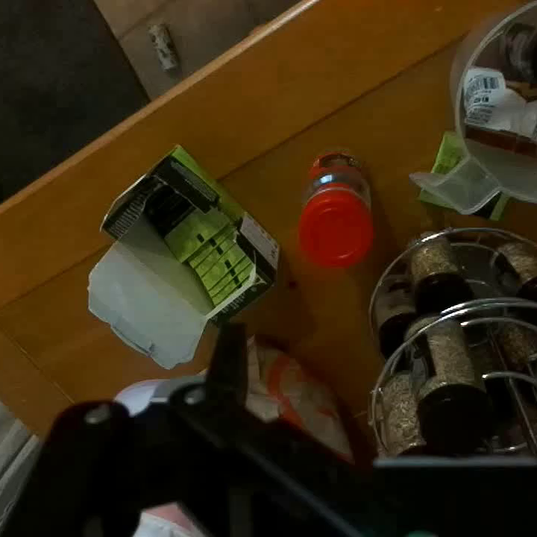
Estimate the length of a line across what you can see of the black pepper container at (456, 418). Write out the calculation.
Real span ~ 4.0 cm
Opposite edges: (415, 394), (483, 382)
Span in the image = sqrt((483 - 415)**2 + (394 - 382)**2) = 69 px
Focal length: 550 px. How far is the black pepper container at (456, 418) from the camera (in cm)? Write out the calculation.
Distance from the camera = focal length * real span / span in the image = 550 * 4.0 / 69 = 31.9 cm
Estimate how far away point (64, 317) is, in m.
0.60
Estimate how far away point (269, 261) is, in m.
0.48
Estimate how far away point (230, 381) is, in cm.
12.7
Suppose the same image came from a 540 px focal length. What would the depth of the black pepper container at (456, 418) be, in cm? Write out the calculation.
Distance from the camera = focal length * real span / span in the image = 540 * 4.0 / 69 = 31.3 cm
